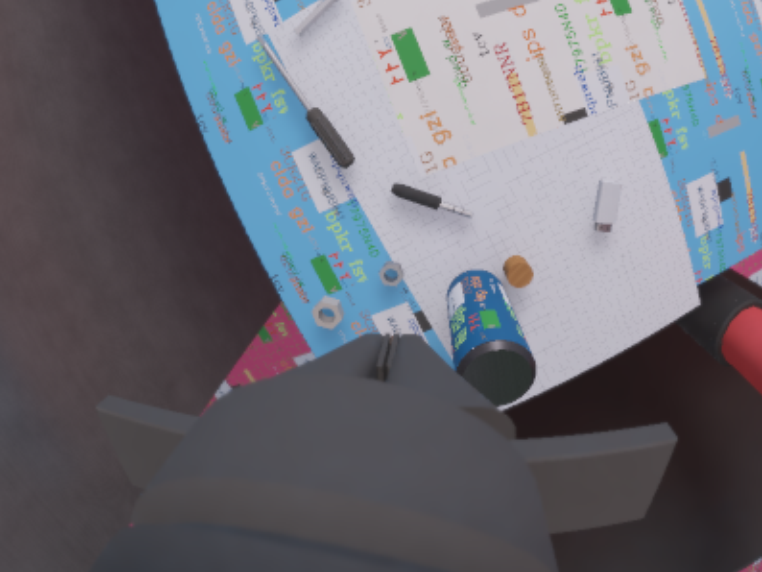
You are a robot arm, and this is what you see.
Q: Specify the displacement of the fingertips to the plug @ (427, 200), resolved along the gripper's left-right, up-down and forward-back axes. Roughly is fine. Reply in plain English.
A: About 0 cm right, 1 cm up and 23 cm forward.
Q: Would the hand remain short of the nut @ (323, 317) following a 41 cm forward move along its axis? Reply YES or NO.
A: NO.
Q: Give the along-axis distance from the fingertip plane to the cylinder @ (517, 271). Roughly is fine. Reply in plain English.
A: Approximately 22 cm.
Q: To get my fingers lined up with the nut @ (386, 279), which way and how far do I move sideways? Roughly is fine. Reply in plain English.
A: 3 cm left, roughly.
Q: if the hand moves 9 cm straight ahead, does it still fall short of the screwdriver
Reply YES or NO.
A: YES.
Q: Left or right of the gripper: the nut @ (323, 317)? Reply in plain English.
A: Left.
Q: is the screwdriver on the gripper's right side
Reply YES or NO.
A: NO.
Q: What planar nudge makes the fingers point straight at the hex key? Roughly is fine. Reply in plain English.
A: Move 9 cm left and 17 cm up.
